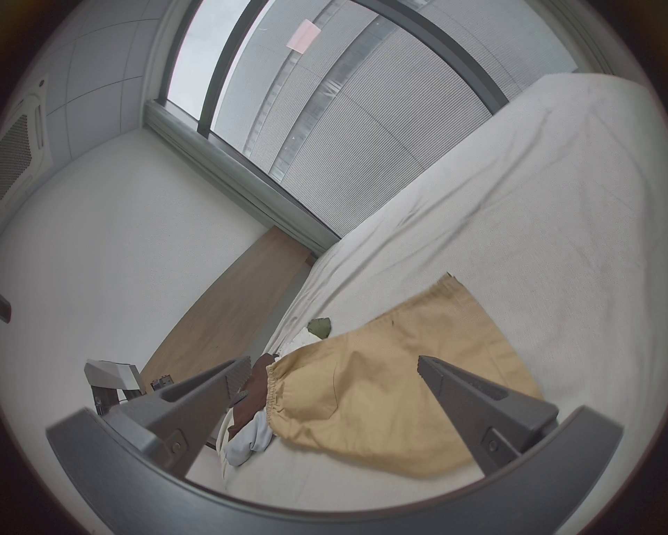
point x=474, y=371 to point x=271, y=241 dist (millimetres)	1400
point x=474, y=371 depth estimate (millimetres)	146
farther target (point x=463, y=258, point x=271, y=241)	point x=271, y=241
point x=309, y=243 vs point x=479, y=233 closest	point x=479, y=233
